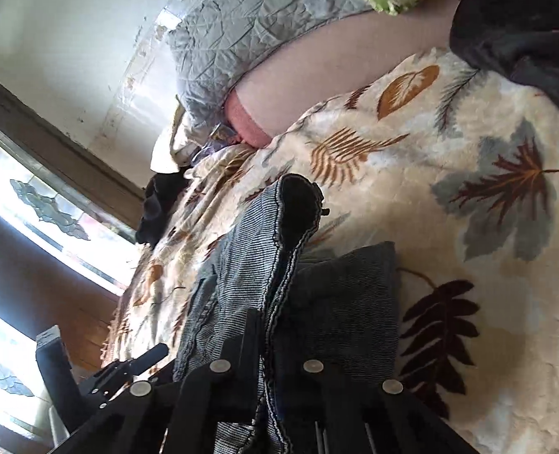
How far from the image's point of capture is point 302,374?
76 mm

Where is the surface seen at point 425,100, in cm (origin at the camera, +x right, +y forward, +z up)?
(21.2, 29.6, 18.5)

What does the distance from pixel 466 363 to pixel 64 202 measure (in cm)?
150.7

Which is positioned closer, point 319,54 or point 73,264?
point 319,54

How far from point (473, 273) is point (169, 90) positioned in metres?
1.15

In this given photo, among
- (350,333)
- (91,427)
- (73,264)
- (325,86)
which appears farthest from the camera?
(73,264)

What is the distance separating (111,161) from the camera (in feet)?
3.97

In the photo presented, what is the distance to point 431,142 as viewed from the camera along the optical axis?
0.818ft

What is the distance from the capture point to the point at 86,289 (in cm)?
94.2

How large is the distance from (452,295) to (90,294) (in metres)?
1.33

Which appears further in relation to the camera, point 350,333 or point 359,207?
point 359,207

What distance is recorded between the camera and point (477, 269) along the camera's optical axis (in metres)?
0.15

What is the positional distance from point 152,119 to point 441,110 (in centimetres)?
117.6

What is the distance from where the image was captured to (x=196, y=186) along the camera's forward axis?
0.81 m

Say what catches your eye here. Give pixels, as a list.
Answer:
- window (40, 204)

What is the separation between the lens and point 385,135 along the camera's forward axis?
1.038 ft

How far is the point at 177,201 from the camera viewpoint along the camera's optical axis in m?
0.88

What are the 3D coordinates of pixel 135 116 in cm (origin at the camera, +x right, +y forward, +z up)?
(-68.5, 102.5, 55.8)
